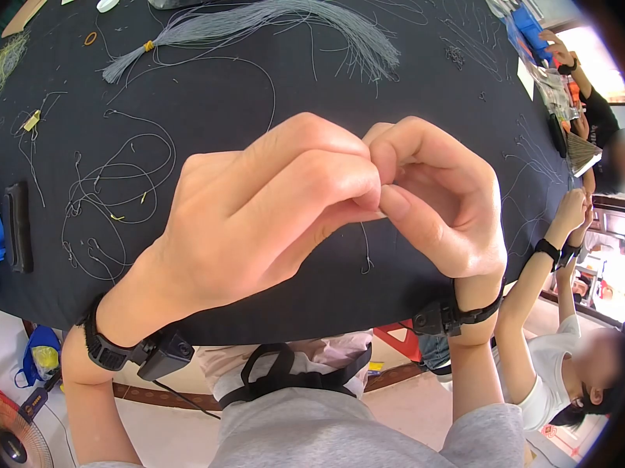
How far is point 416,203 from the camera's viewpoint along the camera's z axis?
0.096 m

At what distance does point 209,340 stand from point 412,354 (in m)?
0.728

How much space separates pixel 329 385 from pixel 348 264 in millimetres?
267

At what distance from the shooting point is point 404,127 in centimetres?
9.4

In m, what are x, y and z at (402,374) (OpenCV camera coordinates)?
(0.545, 0.819, 1.159)

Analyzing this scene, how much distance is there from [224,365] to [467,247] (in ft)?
1.405

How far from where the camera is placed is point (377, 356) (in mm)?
1155

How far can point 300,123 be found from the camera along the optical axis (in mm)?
66

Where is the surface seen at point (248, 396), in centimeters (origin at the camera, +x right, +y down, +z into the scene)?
(-10.2, 27.6, 32.3)

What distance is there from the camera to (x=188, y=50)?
0.488 feet

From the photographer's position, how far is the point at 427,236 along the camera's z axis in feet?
0.306

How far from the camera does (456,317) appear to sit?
0.640 feet

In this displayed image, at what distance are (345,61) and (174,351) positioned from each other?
30.0 centimetres

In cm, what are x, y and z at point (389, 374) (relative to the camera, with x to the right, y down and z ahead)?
(46.7, 81.6, 117.3)

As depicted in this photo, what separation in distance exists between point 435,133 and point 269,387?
1.274 ft

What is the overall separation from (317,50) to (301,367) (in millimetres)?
444

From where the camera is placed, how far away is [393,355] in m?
1.209

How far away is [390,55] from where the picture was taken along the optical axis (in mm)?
192
